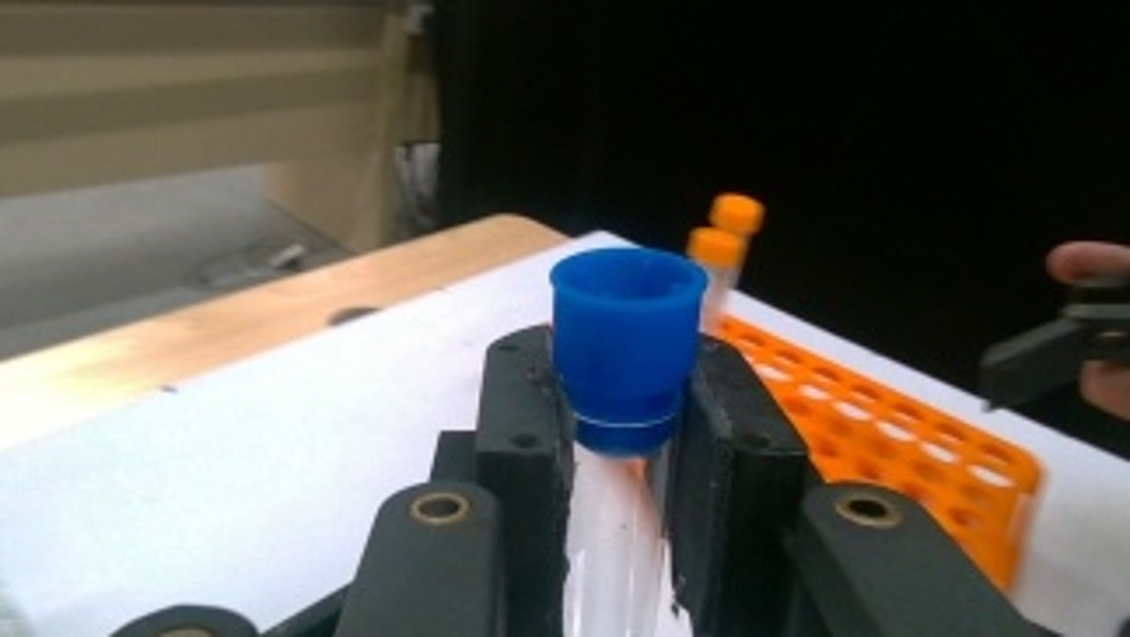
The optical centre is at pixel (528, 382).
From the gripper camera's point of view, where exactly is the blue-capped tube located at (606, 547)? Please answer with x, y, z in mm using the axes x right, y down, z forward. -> (11, 22, 101)
